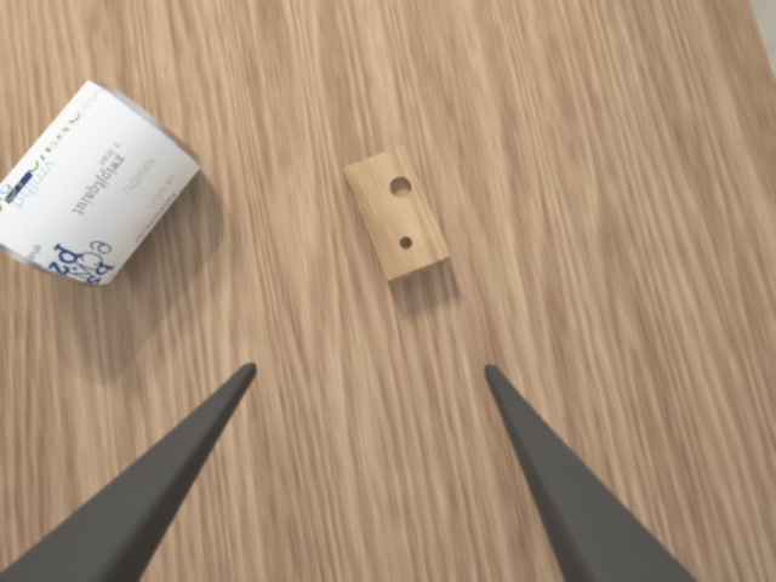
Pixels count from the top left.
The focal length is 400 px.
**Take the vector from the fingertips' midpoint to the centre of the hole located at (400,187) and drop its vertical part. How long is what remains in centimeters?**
11 centimeters

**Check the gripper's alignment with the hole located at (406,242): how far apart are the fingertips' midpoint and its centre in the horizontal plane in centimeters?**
7 centimeters

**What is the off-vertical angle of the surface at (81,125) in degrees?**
89 degrees

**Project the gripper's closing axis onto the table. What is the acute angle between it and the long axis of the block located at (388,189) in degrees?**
68 degrees

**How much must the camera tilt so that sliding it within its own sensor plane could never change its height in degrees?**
6 degrees

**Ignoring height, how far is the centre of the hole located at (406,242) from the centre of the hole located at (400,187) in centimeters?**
4 centimeters

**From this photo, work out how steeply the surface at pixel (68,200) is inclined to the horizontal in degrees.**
29 degrees

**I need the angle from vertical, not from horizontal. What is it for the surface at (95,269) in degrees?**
9 degrees

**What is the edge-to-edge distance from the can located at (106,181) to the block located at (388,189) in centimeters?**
10 centimeters

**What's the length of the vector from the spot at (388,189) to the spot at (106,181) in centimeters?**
17 centimeters

